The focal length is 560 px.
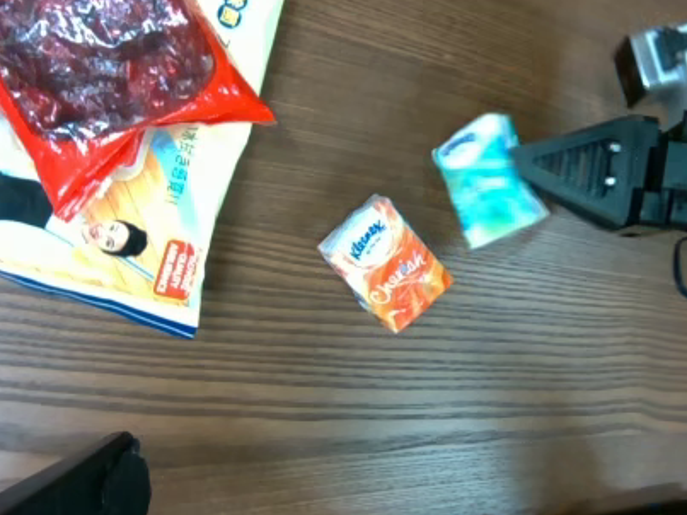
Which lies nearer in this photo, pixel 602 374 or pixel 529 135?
pixel 529 135

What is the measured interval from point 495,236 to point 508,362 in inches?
4.69

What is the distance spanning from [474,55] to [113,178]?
235mm

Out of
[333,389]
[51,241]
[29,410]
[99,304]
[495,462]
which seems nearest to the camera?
[51,241]

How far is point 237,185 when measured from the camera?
1.073ft

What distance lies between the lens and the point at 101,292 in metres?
0.275

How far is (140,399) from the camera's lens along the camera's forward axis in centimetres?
33.0

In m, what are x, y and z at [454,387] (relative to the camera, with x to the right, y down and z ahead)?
(0.082, 0.096, 0.400)

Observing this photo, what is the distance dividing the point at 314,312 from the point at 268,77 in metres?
0.142

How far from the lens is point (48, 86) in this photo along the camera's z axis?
0.792 feet

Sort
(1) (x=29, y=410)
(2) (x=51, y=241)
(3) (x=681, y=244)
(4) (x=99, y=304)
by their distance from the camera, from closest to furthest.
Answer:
(2) (x=51, y=241) → (4) (x=99, y=304) → (1) (x=29, y=410) → (3) (x=681, y=244)

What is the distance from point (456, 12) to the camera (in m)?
0.352

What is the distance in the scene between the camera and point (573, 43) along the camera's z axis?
38.4 cm

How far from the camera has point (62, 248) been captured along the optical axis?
0.263 m

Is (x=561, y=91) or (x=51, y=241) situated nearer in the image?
(x=51, y=241)

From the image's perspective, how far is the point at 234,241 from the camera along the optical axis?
13.05 inches

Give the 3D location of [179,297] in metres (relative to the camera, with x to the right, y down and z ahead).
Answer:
(-0.079, 0.020, 0.283)

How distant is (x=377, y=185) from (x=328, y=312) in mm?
87

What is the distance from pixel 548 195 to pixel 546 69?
0.108m

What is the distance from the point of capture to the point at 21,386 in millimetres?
309

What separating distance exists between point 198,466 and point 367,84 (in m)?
0.254

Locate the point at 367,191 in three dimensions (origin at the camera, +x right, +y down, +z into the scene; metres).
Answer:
(0.016, -0.042, 0.353)

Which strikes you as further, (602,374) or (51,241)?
(602,374)
